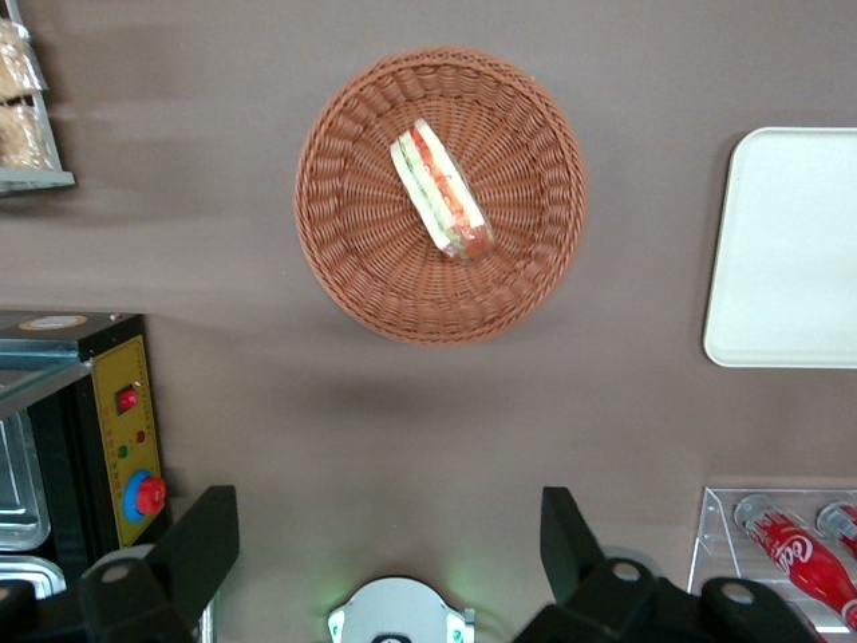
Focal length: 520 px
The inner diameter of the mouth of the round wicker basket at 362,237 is 27 centimeters.
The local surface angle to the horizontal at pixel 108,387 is 89°.
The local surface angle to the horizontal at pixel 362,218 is 1°.
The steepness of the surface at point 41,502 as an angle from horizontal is 22°.
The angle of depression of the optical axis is 76°.
